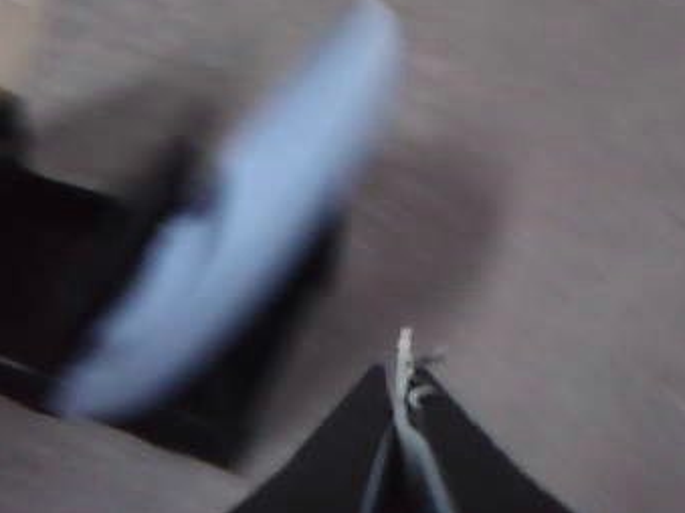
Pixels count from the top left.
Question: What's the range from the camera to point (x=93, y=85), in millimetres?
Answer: ~552 mm.

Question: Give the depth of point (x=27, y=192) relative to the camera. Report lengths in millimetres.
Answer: ~470 mm.

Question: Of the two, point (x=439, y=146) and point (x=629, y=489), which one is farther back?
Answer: Point (x=439, y=146).

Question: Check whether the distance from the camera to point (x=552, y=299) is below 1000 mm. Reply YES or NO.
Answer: YES.

